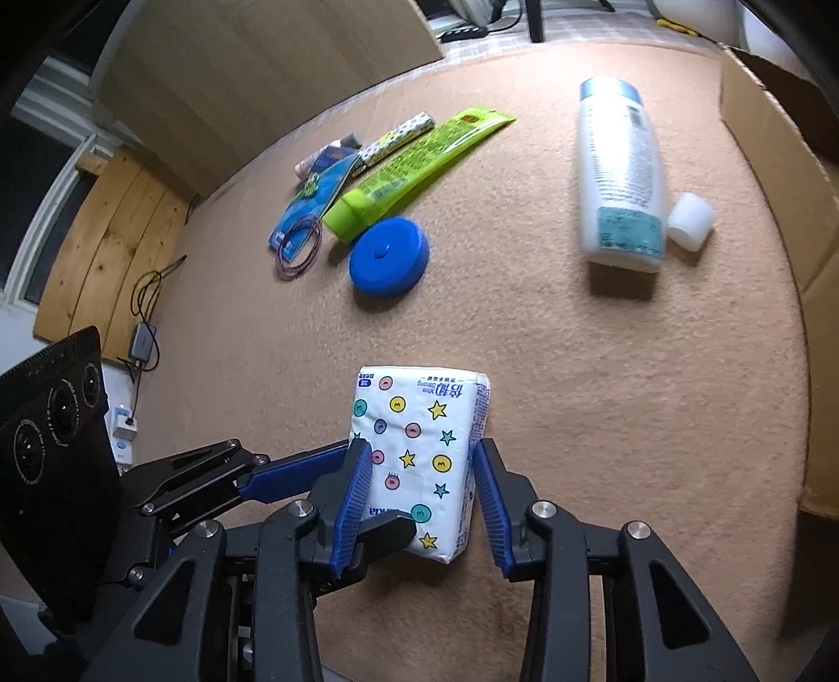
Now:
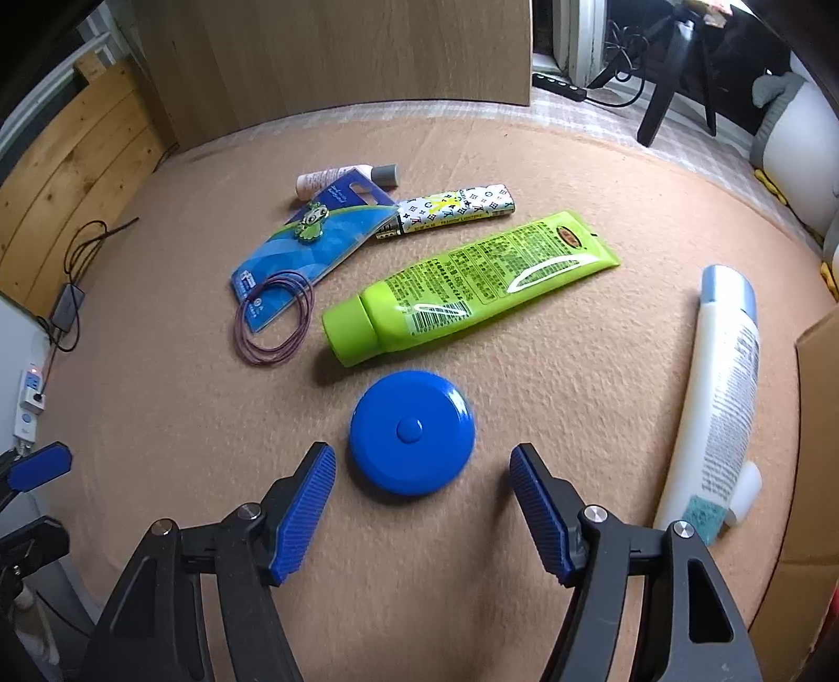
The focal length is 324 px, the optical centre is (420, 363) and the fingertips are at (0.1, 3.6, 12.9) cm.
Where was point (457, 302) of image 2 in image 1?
[399, 178]
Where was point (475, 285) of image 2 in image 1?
[409, 167]
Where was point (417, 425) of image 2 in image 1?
[386, 246]
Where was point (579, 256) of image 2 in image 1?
[478, 125]
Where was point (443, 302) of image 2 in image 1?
[390, 181]
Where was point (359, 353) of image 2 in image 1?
[349, 229]
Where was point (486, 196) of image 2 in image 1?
[412, 122]
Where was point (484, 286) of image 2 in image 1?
[414, 165]
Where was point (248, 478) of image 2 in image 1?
[297, 344]
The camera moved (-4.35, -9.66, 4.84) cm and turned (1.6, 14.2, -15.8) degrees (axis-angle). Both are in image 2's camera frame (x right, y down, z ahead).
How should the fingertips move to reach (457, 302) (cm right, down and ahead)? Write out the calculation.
Same point in image 1: (399, 178)
Lens distortion: too large to triangulate
Depth by eye ≈ 14.1 cm
Right of the camera = (x - centre x) * depth / focal length = (457 - 420) * 14.1 / 324 = 1.6 cm
Down from the camera = (y - centre y) * depth / focal length = (302 - 363) * 14.1 / 324 = -2.7 cm
Offset = (right, down, depth) - fingertips = (1.6, -2.7, 14.1) - (0.1, 3.6, 12.9) = (1.5, -6.3, 1.2) cm
Is that point where the fingertips would close? no
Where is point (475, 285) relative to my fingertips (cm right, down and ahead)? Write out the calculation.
Same point in image 1: (409, 167)
Lens distortion: too large to triangulate
Depth by eye ≈ 14.4 cm
Right of the camera = (x - centre x) * depth / focal length = (475 - 420) * 14.4 / 324 = 2.4 cm
Down from the camera = (y - centre y) * depth / focal length = (285 - 363) * 14.4 / 324 = -3.5 cm
Offset = (right, down, depth) - fingertips = (2.4, -3.5, 14.4) - (0.1, 3.6, 12.9) = (2.3, -7.1, 1.5) cm
Is that point where the fingertips would close? no
